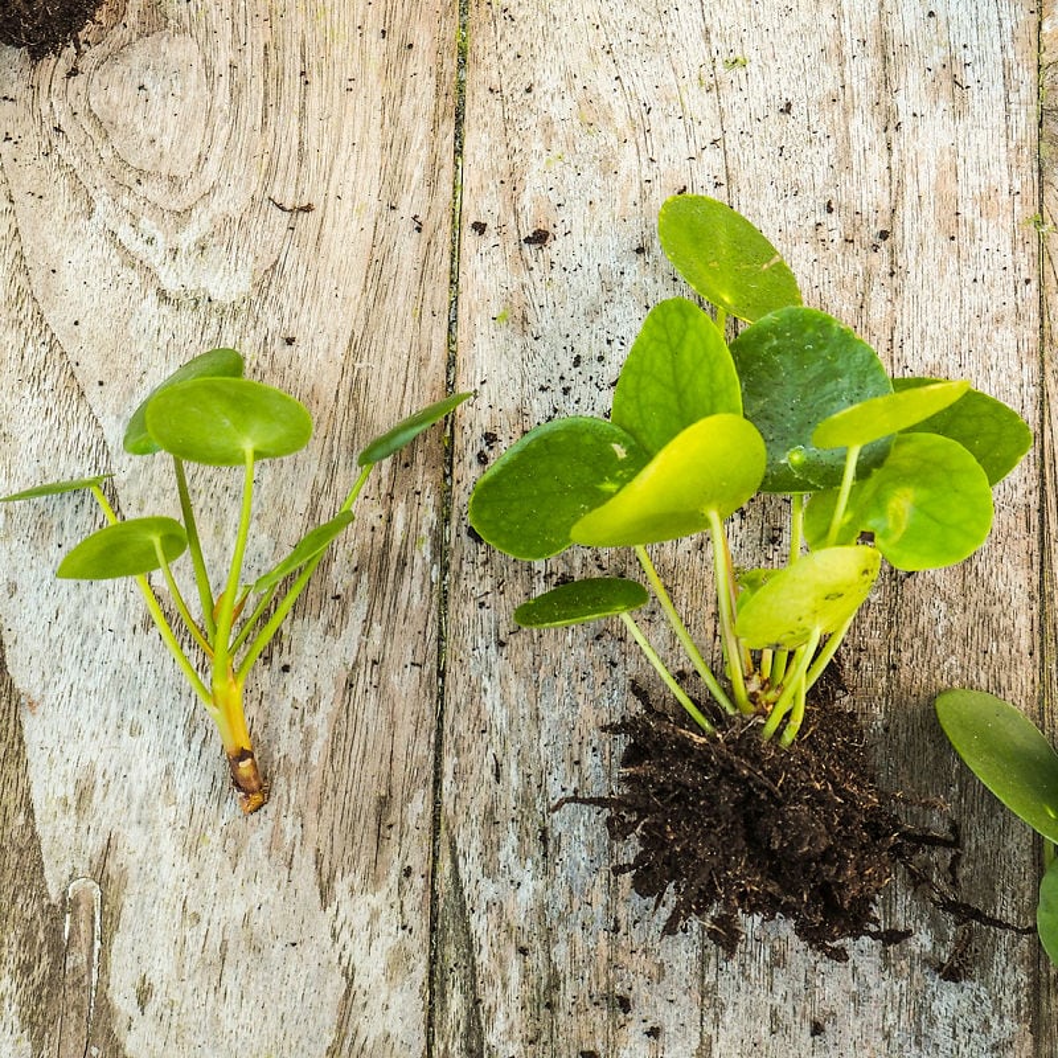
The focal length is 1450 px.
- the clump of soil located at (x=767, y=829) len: 104 mm
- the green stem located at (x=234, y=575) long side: 57 mm
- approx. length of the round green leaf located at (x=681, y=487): 42 mm
